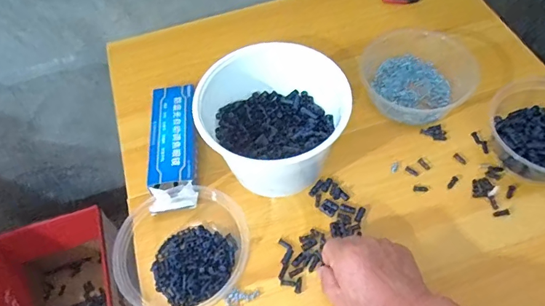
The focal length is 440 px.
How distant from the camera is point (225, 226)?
1.690 feet

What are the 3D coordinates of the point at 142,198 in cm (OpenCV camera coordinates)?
(-16.2, 5.7, 54.7)

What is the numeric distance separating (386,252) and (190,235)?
0.220 meters

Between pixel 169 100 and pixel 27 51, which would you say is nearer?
pixel 169 100

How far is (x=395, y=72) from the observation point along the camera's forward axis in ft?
1.951

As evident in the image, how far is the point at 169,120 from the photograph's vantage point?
0.565m

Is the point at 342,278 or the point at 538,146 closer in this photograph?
the point at 342,278

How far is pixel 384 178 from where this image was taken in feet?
1.746

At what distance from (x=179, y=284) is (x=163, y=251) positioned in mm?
47

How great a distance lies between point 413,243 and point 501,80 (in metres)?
0.298

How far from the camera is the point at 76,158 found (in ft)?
2.926

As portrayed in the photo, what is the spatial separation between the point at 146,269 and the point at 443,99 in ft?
1.399

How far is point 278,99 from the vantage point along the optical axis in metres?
0.556

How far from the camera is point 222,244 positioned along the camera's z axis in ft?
1.608

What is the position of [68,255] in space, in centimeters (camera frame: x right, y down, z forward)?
(-46.3, 23.4, 100.0)

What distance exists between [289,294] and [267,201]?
11.4 centimetres

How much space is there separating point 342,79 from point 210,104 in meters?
0.153

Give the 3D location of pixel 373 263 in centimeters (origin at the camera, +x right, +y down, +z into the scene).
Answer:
(9.2, 10.1, 40.0)

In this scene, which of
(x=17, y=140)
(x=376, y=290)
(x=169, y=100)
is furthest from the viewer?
(x=17, y=140)

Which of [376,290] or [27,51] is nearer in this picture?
[376,290]

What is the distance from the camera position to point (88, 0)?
25.24 inches

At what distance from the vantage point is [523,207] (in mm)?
505

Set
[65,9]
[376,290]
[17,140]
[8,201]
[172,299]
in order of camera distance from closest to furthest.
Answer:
[376,290]
[172,299]
[65,9]
[17,140]
[8,201]
